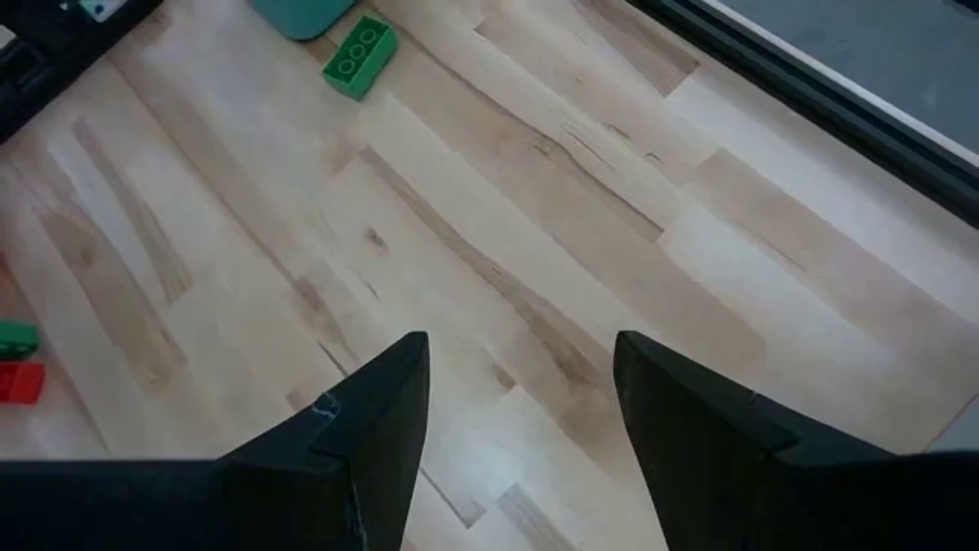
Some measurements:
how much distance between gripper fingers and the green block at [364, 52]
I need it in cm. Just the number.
37.5
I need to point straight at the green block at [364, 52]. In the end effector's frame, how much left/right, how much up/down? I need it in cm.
left 11.2, then up 8.1
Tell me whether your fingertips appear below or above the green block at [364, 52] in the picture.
below
